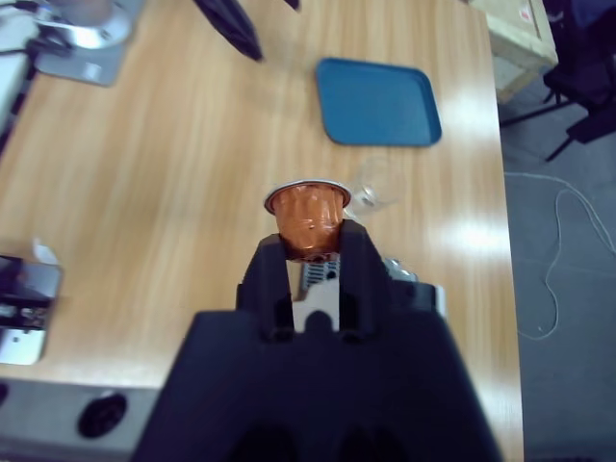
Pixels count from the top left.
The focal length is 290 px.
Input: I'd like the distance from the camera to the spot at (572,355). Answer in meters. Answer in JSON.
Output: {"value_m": 1.509}
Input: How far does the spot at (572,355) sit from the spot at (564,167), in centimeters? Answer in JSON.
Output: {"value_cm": 116.7}
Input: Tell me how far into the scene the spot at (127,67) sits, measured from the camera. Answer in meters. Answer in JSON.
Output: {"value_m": 0.408}
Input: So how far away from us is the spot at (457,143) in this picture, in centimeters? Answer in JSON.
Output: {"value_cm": 56.5}
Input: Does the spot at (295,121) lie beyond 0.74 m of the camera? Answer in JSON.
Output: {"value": false}
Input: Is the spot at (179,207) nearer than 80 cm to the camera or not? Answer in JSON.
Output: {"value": true}
